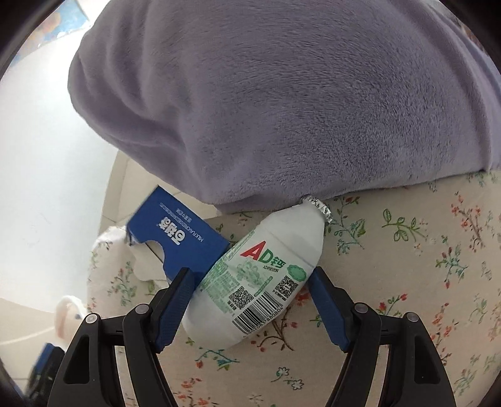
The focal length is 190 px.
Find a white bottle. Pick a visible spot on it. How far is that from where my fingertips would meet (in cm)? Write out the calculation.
Where the fingertips would meet: pixel (253, 273), depth ≈ 12.9 cm
White bottle: pixel (253, 283), depth ≈ 10.8 cm
Ahead = object depth − fingertip depth = 10.8 − 12.9 = -2.1 cm
Right of the fingertips ≈ 0.0 cm
Down from the fingertips ≈ 0.0 cm
Straight-line distance = √(ahead² + right² + down²) = √((-2.1)² + 0.0² + 0.0²) = 2.1 cm
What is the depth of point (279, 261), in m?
0.106
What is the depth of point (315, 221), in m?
0.108
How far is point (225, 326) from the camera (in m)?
0.100
